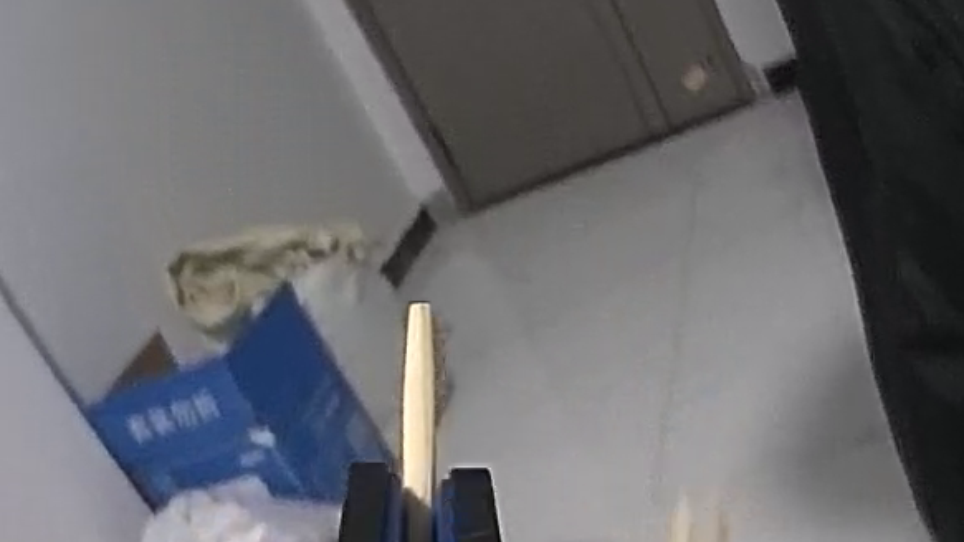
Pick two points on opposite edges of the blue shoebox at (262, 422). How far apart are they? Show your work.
Physical size ≈ 35.6 cm
Opposite edges: (143, 494), (343, 374)
Size in the image = √((343 - 143)² + (494 - 374)²) = 233 px
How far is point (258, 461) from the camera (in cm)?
139.0
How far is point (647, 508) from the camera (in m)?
1.24
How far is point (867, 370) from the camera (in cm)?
123.7
